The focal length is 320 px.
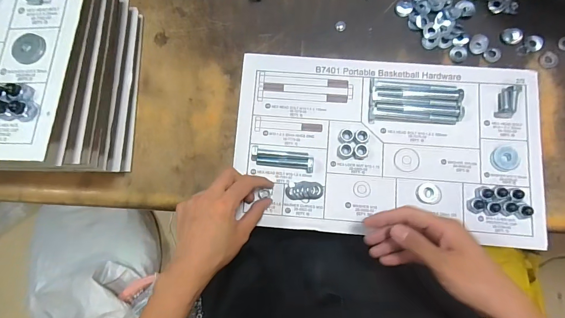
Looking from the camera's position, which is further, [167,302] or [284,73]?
[284,73]

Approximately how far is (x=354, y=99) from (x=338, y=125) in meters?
0.041

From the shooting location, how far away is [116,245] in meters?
1.023

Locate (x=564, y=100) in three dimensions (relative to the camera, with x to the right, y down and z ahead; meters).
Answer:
(0.361, -0.074, 0.413)

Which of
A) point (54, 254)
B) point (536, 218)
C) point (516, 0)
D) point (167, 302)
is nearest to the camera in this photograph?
point (167, 302)

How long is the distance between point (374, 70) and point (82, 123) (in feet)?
1.150

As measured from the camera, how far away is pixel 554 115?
0.411 m

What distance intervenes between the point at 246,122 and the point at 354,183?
0.160 metres

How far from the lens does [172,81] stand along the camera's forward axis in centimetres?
45.1

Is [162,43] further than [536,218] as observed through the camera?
Yes

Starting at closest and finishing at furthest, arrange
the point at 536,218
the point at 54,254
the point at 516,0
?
the point at 536,218 < the point at 516,0 < the point at 54,254

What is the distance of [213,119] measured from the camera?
43.7 cm

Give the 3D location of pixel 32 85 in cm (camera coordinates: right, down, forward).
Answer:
(-22.8, -6.7, 29.4)

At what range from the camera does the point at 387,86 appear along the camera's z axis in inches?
16.58

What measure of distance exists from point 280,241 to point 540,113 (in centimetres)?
37.7

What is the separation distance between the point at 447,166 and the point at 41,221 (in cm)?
128.3

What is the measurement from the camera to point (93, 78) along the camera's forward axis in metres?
0.347

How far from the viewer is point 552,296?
3.438ft

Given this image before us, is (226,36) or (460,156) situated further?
(226,36)

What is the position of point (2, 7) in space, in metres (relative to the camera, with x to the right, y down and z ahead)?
(-0.283, -0.153, 0.326)

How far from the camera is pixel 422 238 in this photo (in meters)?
0.316

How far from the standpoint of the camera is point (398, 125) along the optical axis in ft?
1.360

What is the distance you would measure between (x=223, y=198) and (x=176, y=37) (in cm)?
25.9
